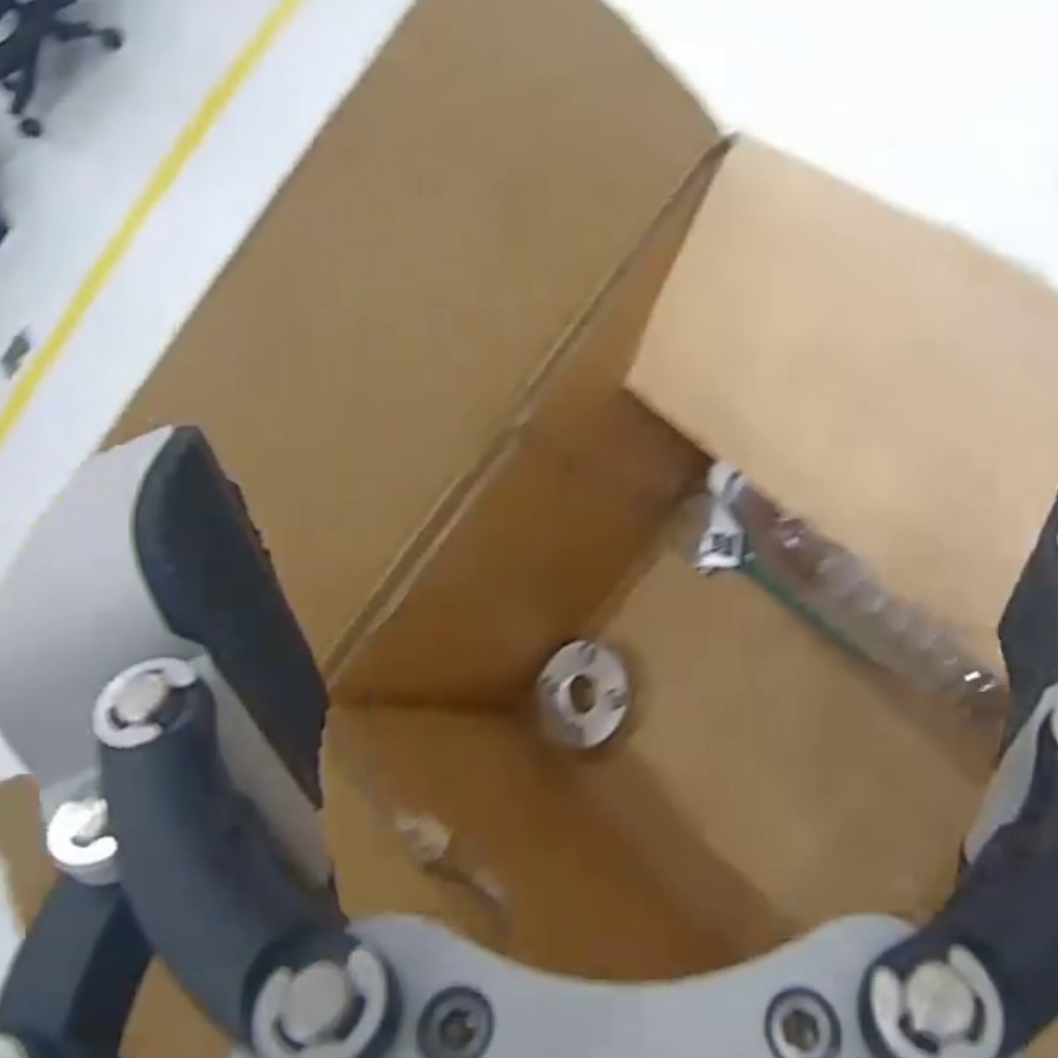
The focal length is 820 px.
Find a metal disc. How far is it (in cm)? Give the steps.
Pixel: (581, 690)
Edge pixels: (583, 641), (583, 750)
Size in pixels = 750 - 641 = 109 px
Actual size: about 6.0 cm
Depth = focal length * actual size / size in pixels = 820 * 6.0 / 109 = 45.1 cm
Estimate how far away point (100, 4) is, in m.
2.616
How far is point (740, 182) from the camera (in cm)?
33.7
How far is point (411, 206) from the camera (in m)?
0.314
